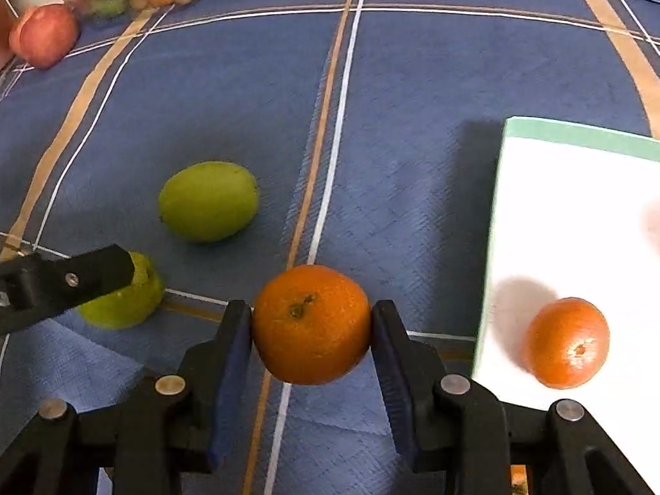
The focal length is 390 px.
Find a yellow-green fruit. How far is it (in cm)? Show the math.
Pixel: (207, 201)
Edge pixels: (208, 161), (208, 242)
Size in the image = 242 - 161 = 81 px
Physical size ~ 3.9 cm
Depth = focal length * physical size / size in the image = 390 * 3.9 / 81 = 18.8 cm
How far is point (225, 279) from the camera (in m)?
0.19
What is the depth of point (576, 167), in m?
0.17
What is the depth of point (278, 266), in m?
0.19
